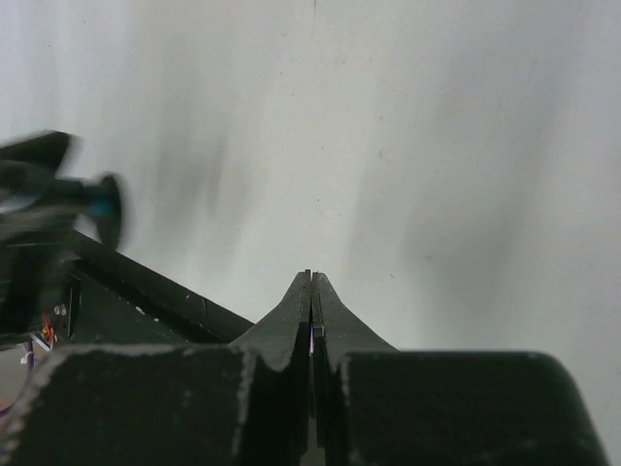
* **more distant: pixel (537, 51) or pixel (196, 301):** pixel (196, 301)
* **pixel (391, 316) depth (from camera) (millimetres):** 221
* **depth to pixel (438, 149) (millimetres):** 201
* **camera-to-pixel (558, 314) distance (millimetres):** 176
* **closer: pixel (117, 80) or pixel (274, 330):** pixel (274, 330)
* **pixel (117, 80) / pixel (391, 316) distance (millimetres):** 330
